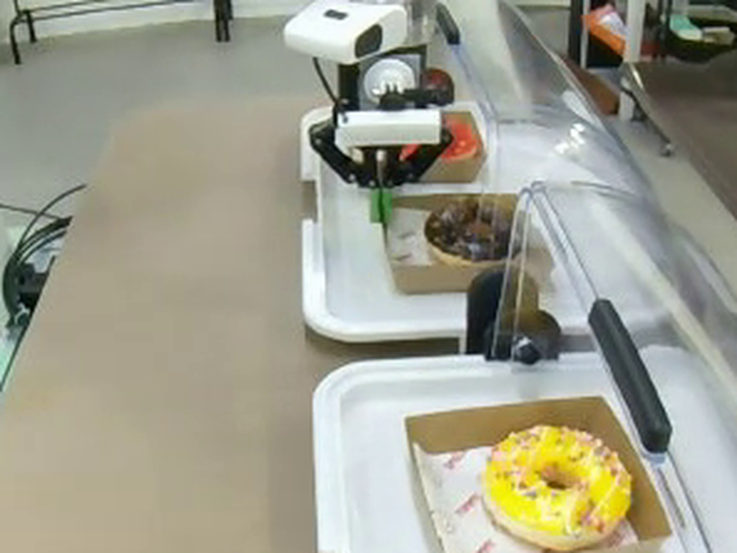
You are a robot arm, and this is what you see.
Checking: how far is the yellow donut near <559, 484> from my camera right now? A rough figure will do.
The yellow donut near <559, 484> sits about 55 cm away.

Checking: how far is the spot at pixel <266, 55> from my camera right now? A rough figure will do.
The spot at pixel <266, 55> sits about 366 cm away.

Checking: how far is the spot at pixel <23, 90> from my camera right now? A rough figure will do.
The spot at pixel <23, 90> sits about 349 cm away.

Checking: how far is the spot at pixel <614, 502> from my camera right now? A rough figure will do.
The spot at pixel <614, 502> sits about 53 cm away.

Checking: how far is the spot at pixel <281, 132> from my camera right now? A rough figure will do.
The spot at pixel <281, 132> sits about 107 cm away.

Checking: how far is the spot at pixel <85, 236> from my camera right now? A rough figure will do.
The spot at pixel <85, 236> sits about 88 cm away.

